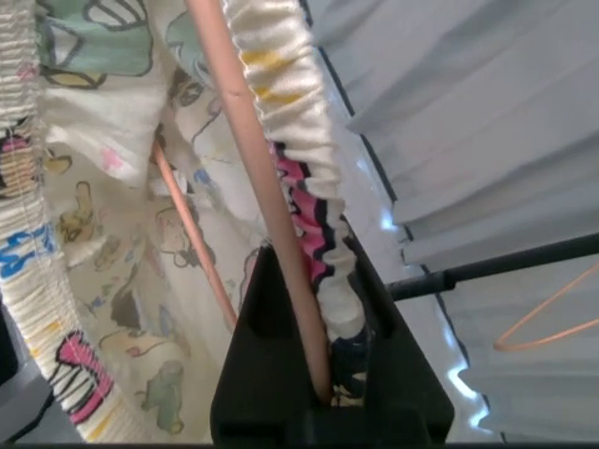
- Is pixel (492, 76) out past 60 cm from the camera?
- Yes
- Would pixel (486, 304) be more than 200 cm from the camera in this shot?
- No
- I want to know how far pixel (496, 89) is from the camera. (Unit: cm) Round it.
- Close to 124 cm.
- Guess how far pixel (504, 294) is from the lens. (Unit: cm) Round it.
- Its depth is about 136 cm.
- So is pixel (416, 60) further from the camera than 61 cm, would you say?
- Yes
